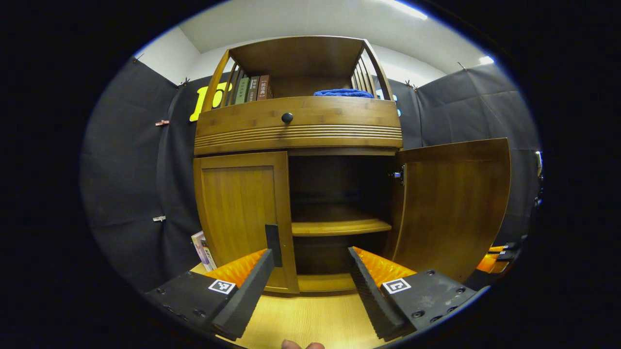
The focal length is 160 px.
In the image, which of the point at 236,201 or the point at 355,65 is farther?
the point at 355,65

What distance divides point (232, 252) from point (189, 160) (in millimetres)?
743

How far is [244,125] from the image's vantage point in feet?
1.145

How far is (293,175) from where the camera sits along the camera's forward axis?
697mm

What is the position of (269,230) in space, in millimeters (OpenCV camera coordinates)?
(-93, 138, 328)

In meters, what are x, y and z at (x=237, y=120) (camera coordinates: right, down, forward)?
(-0.187, -0.169, 0.349)

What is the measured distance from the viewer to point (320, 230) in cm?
37.6

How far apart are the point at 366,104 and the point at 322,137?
15.2 centimetres

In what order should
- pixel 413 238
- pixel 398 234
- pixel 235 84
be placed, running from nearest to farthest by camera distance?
pixel 413 238 → pixel 398 234 → pixel 235 84

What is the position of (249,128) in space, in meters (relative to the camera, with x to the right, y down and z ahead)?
(-0.150, -0.140, 0.349)

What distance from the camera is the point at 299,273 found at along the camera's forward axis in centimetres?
50.4

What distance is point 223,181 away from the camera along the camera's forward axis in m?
0.358

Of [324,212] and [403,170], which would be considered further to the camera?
[324,212]

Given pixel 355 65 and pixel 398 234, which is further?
pixel 355 65

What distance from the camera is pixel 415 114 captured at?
0.934m

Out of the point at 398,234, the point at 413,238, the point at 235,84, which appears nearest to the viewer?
the point at 413,238

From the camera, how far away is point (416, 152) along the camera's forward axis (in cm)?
25.3

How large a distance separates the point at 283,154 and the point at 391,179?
285mm

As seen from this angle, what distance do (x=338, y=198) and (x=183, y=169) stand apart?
3.141 ft

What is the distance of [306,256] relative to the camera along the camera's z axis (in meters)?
0.639

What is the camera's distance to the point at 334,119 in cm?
33.5

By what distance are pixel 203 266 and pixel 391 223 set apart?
91.3 centimetres

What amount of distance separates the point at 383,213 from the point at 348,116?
12.76 inches
